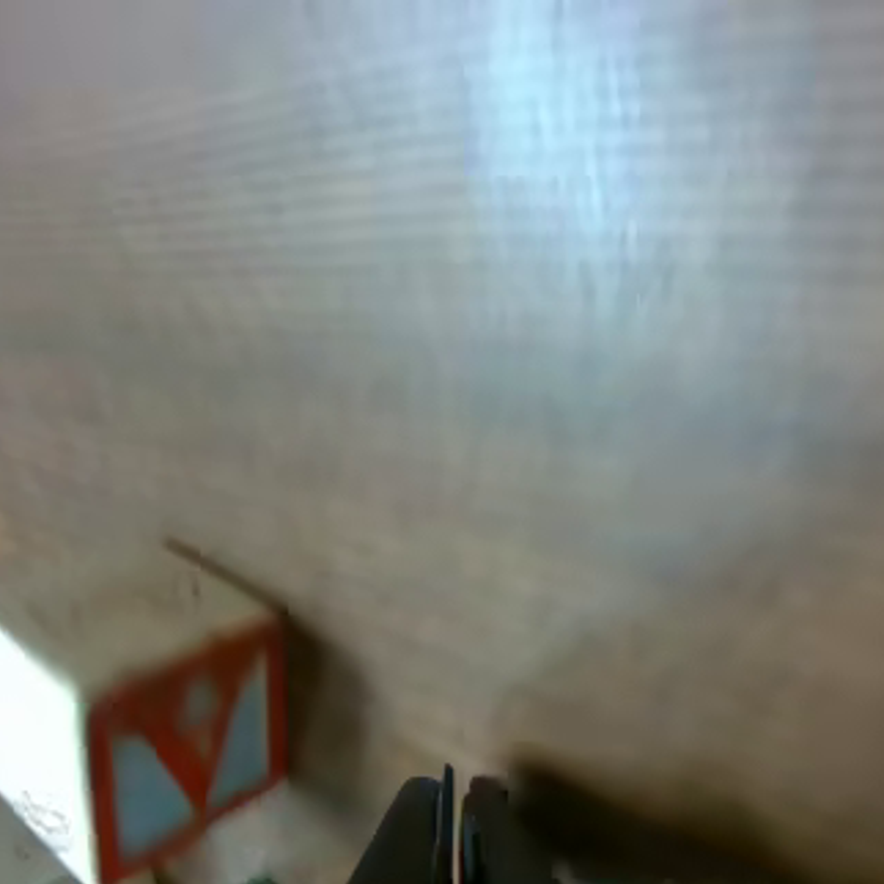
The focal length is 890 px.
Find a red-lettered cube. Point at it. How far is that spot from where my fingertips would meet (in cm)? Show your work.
Where the fingertips would meet: pixel (453, 819), depth ~ 9.5 cm
Red-lettered cube: pixel (119, 649), depth ~ 10.5 cm
Forward = object depth - fingertip depth = 10.5 - 9.5 = 1.0 cm
Right of the fingertips ~ -4.0 cm
Down from the fingertips ~ -1.6 cm
Straight-line distance = sqrt(forward**2 + right**2 + down**2) = sqrt(1.0**2 + (-4.0)**2 + (-1.6)**2) = 4.4 cm
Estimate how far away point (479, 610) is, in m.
0.09
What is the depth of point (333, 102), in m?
0.09
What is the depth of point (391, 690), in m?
0.11
